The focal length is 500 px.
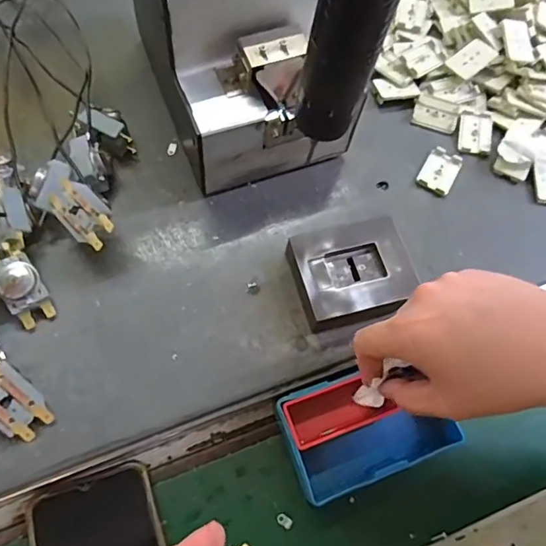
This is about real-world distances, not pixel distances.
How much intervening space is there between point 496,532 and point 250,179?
0.304m

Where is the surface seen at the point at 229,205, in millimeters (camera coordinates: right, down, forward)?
(-35, -54, 397)

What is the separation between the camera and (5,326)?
13.32 inches

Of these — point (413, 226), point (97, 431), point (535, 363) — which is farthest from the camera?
point (413, 226)

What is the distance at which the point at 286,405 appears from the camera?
345 mm

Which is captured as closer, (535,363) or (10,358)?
(535,363)

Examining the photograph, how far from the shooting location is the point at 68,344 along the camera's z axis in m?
0.343

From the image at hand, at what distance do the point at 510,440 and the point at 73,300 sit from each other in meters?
0.337

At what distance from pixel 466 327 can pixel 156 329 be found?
0.203 metres

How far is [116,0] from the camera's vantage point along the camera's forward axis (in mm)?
428

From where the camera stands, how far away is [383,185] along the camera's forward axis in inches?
16.39

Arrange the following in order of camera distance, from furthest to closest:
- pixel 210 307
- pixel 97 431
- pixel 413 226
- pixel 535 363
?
pixel 413 226
pixel 210 307
pixel 97 431
pixel 535 363

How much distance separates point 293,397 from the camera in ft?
1.140

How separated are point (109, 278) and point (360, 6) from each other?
25.0 cm

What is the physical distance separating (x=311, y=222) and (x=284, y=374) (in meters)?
0.120

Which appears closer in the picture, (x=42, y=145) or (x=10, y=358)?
(x=10, y=358)

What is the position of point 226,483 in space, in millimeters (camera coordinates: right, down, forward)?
(-33, 143, 352)

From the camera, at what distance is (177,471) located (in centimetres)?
35.0

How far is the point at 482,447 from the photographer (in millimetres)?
384

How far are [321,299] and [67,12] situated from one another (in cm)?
34.2

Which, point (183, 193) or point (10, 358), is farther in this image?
point (183, 193)

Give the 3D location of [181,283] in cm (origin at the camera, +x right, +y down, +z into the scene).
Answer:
(-6.8, 0.7, 36.8)

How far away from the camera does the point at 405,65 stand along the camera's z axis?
438 mm
